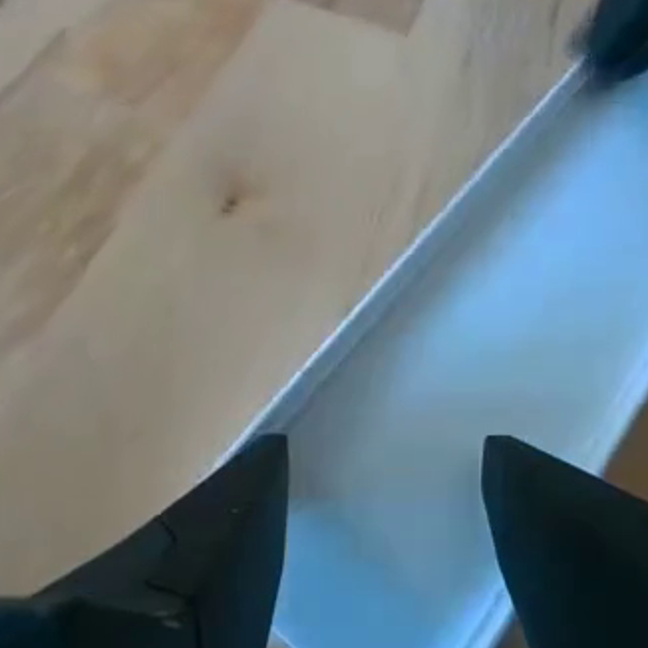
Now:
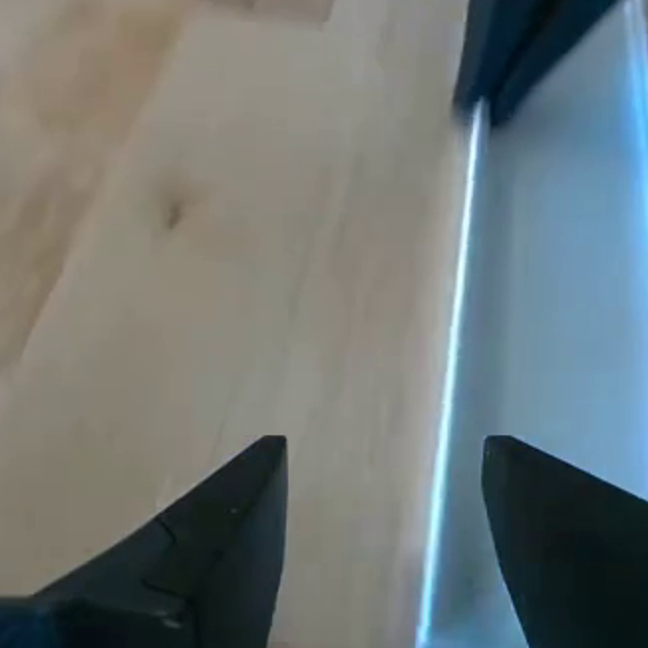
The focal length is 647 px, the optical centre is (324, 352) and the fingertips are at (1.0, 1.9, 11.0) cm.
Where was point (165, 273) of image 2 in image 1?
[214, 260]
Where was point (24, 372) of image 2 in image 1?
[48, 345]
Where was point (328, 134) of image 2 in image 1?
[399, 140]
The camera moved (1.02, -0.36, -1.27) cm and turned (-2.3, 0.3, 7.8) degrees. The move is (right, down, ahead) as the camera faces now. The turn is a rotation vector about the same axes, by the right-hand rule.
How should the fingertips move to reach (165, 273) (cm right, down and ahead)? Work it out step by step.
Match in image 1: (214, 260)
Lens distortion: small
With the camera's turn undone = (214, 260) rotated by (2.3, -0.3, -7.8) degrees = (197, 249)
Shift in x = 197 - 165 = 32 px
Pixels from centre = 197 - 324 = -127 px
Depth = (focal length × move right - pixels from centre × move ahead) / shift = (647 × 1.02 - (-127) × (-1.27)) / 32 = (659.94 - 161.29) / 32 = 498.65 / 32 = 15.6 cm
Right of the camera = (x - centre x) × depth / focal length = (165 - 324) × 15.6 / 647 = -3.8 cm
Down from the camera = (y - centre y) × depth / focal length = (273 - 352) × 15.6 / 647 = -1.9 cm
From the fingertips = (right, down, depth) - fingertips = (-3.8, -1.9, 15.6) - (1.0, 1.9, 11.0) = (-4.8, -3.8, 4.6) cm
Between the fingers? no
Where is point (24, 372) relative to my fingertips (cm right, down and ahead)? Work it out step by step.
Match in image 1: (48, 345)
Lens distortion: small
With the camera's turn undone = (48, 345) rotated by (2.3, -0.3, -7.8) degrees = (44, 357)
Shift in x = 44 - 24 = 20 px
Pixels from centre = 44 - 324 = -280 px
Depth = (focal length × move right - pixels from centre × move ahead) / shift = (647 × 1.02 - (-280) × (-1.27)) / 20 = (659.94 - 355.6) / 20 = 304.34 / 20 = 15.2 cm
Right of the camera = (x - centre x) × depth / focal length = (24 - 324) × 15.2 / 647 = -7.0 cm
Down from the camera = (y - centre y) × depth / focal length = (372 - 352) × 15.2 / 647 = 0.5 cm
From the fingertips = (right, down, depth) - fingertips = (-7.0, 0.5, 15.2) - (1.0, 1.9, 11.0) = (-8.0, -1.4, 4.2) cm
Between the fingers? no
